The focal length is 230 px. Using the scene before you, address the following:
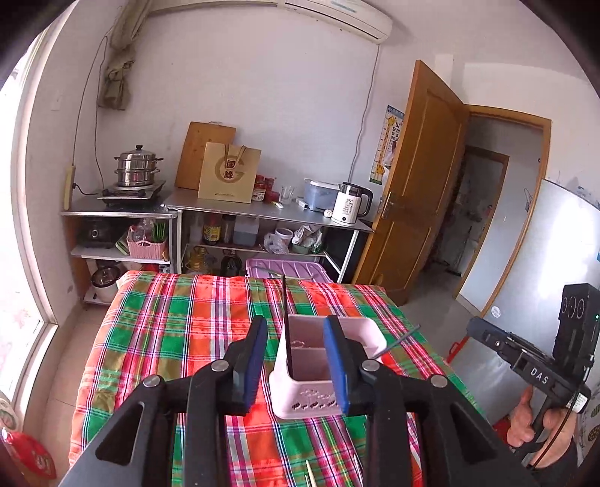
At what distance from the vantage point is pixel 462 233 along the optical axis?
320.4 centimetres

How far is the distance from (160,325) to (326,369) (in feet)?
1.077

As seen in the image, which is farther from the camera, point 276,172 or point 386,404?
point 276,172

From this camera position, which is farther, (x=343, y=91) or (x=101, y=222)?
(x=343, y=91)

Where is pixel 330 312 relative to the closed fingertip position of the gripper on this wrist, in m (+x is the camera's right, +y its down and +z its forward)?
(0.085, 0.094, 0.451)

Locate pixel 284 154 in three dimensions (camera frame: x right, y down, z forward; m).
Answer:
(-0.090, -0.733, 1.451)

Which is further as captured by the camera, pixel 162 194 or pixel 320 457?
pixel 162 194

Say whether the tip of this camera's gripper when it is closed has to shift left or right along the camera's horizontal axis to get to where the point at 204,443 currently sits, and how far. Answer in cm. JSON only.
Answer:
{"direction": "left", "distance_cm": 2.4}

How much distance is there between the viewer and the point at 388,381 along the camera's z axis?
68 millimetres

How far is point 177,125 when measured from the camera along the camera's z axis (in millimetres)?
1138

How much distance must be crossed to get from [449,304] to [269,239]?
2.323 meters

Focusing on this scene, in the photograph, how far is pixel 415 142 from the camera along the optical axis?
1186 mm

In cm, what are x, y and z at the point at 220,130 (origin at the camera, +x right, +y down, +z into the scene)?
(-48.4, -82.7, 122.1)

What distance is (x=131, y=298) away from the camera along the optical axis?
0.420m

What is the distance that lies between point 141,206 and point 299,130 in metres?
1.103

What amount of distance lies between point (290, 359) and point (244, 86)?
156.8 cm

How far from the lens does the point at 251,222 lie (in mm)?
1466

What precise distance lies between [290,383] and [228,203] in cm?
112.5

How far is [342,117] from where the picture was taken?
1411mm

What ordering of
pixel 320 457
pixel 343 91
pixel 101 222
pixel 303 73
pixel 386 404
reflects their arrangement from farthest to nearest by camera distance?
pixel 343 91, pixel 303 73, pixel 101 222, pixel 320 457, pixel 386 404

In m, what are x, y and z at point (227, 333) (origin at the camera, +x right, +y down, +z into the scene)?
(-0.139, 0.142, 0.431)

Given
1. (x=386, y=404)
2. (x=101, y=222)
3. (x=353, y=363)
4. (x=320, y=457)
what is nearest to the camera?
(x=386, y=404)

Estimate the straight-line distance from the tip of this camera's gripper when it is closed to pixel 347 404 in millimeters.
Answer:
69

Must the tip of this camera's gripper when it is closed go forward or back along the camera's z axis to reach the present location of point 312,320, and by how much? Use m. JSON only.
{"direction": "forward", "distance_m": 0.201}

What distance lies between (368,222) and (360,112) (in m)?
0.857

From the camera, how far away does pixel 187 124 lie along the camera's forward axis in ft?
3.806

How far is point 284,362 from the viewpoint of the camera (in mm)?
281
